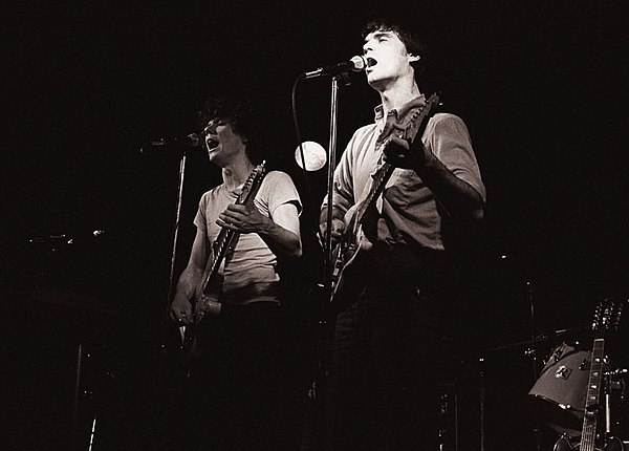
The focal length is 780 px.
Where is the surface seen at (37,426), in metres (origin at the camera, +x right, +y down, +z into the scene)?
(-1.23, 0.89, 3.44)

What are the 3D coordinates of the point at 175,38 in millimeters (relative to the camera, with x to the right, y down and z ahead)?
(-758, -1022, 4242)

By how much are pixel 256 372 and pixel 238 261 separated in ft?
1.44

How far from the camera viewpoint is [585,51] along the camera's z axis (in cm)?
400

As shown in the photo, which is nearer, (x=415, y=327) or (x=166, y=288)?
(x=415, y=327)

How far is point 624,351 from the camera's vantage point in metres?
4.70

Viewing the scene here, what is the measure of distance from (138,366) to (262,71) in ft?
5.75

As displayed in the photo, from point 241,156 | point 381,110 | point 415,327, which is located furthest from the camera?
point 241,156

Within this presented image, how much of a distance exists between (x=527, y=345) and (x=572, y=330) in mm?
280

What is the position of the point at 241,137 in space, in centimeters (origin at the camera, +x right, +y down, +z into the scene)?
(-32, -38, 340)

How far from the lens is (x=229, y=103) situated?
3428 mm

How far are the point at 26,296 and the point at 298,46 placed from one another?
2086 mm

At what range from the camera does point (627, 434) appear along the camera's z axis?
436 cm

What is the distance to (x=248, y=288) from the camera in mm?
2988

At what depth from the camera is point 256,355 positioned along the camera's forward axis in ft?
9.70

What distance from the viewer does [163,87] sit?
14.4 ft

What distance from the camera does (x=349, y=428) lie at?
221 centimetres

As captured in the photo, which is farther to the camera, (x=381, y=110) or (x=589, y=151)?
(x=589, y=151)

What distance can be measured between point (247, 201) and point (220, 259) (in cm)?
25

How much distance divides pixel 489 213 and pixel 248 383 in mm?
2152

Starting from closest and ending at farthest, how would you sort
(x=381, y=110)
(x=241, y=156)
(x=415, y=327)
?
(x=415, y=327)
(x=381, y=110)
(x=241, y=156)

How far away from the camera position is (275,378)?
119 inches

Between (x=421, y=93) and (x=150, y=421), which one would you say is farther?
(x=150, y=421)
